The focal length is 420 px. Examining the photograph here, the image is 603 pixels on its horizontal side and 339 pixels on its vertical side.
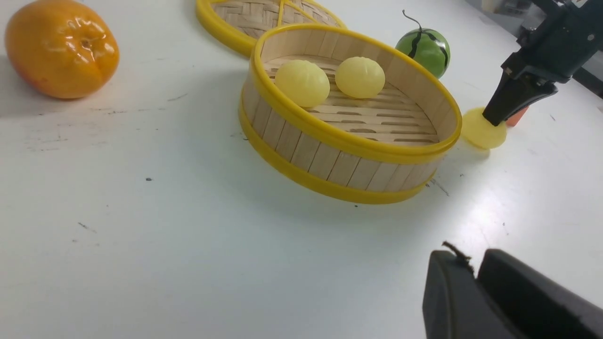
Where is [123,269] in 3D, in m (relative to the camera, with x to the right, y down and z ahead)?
(-0.116, 0.061, 0.273)

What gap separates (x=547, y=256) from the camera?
424mm

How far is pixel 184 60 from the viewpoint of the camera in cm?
47.5

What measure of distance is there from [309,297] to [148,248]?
0.381 feet

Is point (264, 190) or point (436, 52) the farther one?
point (436, 52)

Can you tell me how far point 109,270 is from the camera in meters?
0.270

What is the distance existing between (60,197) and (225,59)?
0.268m

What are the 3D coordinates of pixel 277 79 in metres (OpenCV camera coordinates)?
(-0.025, -0.090, 0.402)

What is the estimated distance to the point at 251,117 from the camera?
0.400 meters

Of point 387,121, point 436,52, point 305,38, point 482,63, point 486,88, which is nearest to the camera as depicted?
point 387,121

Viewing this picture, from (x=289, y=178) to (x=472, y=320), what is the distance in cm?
30.6

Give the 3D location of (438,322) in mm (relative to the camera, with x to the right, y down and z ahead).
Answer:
(32, 35, 102)

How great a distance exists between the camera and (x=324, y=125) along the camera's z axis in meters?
0.345

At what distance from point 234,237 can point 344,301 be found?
0.308 ft

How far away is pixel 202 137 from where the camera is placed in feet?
1.277

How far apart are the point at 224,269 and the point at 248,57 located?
1.013ft

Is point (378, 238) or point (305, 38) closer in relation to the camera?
point (378, 238)

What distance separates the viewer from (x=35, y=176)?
0.303m

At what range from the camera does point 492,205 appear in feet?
1.506

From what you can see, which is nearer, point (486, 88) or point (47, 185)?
point (47, 185)

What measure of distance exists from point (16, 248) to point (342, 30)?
1.221ft

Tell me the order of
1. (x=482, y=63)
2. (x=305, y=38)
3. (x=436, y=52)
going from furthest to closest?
(x=482, y=63) > (x=436, y=52) > (x=305, y=38)

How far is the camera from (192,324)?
26.2 cm
